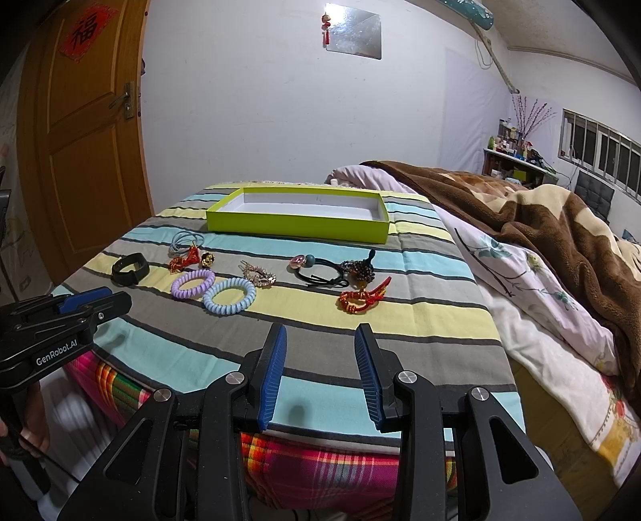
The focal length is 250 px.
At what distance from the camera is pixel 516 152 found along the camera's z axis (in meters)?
1.64

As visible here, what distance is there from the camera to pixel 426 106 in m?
1.42

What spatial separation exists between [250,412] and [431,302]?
216 mm

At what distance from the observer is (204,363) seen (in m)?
0.17

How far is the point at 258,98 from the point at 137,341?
1393 millimetres

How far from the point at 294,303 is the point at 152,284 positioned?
17.6 cm

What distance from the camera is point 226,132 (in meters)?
1.16

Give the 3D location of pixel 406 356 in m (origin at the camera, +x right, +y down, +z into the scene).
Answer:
(0.070, 0.069, 0.180)

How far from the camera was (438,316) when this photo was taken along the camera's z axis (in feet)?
0.71

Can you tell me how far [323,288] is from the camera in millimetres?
254

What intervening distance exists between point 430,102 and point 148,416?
2.08 metres

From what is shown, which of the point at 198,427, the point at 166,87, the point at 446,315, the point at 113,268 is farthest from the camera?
the point at 166,87

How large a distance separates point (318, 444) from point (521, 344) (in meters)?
0.42

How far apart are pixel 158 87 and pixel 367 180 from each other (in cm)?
126.4

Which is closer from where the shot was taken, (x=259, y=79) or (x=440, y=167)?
(x=259, y=79)

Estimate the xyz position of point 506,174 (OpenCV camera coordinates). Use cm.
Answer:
(185.8, -93.4, 178.2)

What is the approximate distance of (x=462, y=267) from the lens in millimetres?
292

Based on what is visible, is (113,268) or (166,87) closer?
(113,268)

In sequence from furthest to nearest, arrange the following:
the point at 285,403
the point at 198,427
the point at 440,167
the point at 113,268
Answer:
the point at 440,167 > the point at 113,268 > the point at 285,403 > the point at 198,427

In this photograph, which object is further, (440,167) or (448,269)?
(440,167)

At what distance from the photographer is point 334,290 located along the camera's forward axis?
0.827 ft

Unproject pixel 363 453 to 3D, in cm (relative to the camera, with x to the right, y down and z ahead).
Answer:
(2.6, 10.8, 11.3)

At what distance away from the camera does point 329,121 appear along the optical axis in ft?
4.29
